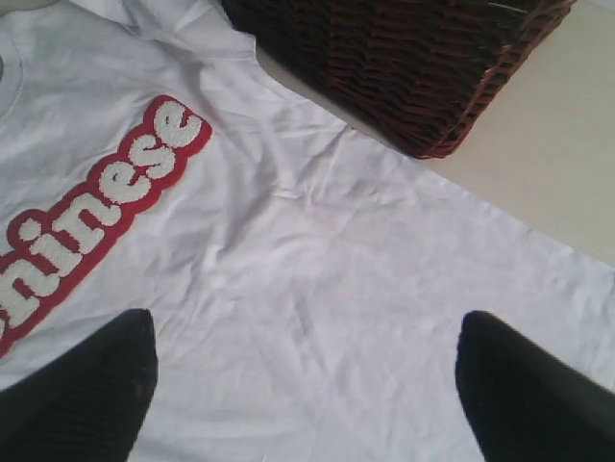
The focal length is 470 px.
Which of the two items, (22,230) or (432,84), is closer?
(432,84)

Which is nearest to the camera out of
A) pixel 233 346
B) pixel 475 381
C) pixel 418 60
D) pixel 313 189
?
pixel 475 381

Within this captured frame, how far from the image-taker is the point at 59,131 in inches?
17.94

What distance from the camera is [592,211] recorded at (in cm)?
42.8

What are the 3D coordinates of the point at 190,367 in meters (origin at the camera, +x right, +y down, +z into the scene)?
(-0.092, 0.123, 0.380)

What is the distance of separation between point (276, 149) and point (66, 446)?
0.38m

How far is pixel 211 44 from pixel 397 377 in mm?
334

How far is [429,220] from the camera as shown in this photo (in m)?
0.42

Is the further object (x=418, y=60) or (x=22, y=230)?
(x=22, y=230)

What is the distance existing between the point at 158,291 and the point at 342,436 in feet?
0.62

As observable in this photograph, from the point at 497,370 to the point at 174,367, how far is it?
329 millimetres

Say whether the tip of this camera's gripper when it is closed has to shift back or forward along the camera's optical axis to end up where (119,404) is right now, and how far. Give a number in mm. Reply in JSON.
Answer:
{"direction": "back", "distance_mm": 21}

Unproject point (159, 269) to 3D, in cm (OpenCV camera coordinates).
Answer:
(-12.5, 4.9, 40.7)

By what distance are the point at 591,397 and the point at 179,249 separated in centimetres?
36.8

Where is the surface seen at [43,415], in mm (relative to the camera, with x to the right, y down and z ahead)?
(-39, 30, 71)

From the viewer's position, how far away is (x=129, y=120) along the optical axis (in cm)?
46.0

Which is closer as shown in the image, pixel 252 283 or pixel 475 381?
pixel 475 381

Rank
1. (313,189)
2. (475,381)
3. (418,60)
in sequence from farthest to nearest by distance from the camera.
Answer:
(313,189) → (418,60) → (475,381)

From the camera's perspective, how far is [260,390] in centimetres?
37.3

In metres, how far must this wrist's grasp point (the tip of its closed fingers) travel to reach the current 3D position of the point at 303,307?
0.28

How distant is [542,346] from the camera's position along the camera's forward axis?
1.264 ft

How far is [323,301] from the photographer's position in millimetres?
395

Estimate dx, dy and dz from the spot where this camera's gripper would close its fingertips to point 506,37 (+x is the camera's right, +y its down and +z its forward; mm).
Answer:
(117, -133, 157)

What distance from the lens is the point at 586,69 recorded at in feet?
1.59

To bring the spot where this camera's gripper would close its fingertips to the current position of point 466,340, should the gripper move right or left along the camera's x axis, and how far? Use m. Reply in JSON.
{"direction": "right", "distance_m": 0.039}

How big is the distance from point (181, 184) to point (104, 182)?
69mm

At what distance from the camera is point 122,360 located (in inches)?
3.90
